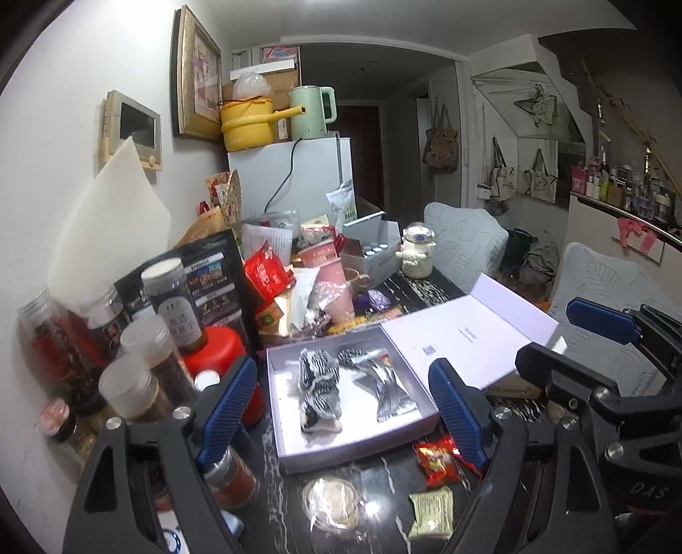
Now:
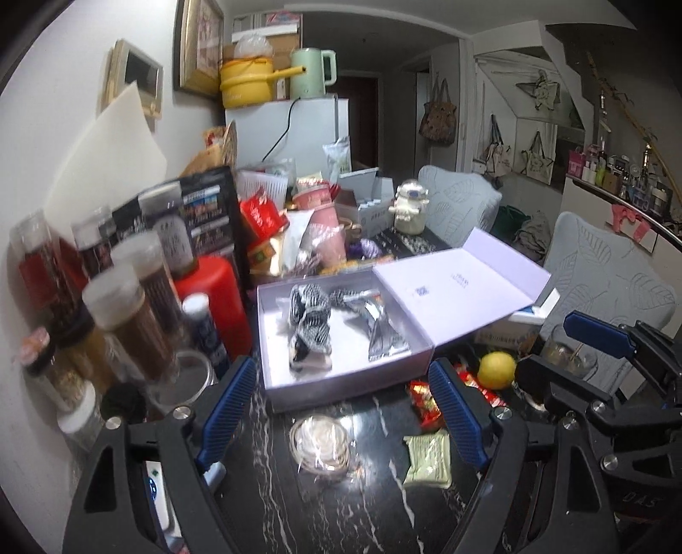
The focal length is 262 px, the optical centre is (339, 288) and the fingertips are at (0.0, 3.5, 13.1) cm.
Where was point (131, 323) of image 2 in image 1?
[149, 414]
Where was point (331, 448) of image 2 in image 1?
[341, 508]
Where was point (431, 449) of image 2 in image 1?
[435, 505]
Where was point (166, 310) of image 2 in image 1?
[178, 392]
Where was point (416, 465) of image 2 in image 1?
[420, 521]
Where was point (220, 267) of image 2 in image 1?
[228, 340]
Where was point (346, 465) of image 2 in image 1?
[355, 523]
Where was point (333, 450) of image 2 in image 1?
[343, 509]
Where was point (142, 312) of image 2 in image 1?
[158, 402]
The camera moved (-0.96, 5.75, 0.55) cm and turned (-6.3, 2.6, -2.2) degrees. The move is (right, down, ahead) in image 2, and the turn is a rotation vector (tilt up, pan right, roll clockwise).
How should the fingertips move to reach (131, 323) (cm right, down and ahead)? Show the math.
In image 1: (149, 414)
Lens distortion: too large to triangulate
Depth ≈ 16.6 cm
Right of the camera ≈ -17.3 cm
Down from the camera ≈ 2.9 cm
From the fingertips = (right, down, depth) - fingertips = (-17.3, 2.9, 16.6) - (0.0, 3.5, 13.1) = (-17.3, -0.6, 3.5) cm
Between the fingers? no
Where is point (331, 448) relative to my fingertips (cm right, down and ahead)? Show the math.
In image 1: (341, 508)
Lens distortion: too large to triangulate
Depth ≈ 25.3 cm
Right of the camera ≈ -0.9 cm
Down from the camera ≈ 17.9 cm
From the fingertips = (right, down, depth) - fingertips = (-0.9, 17.9, 25.3) - (0.0, 3.5, 13.1) = (-0.9, 14.4, 12.2) cm
Between the fingers? no
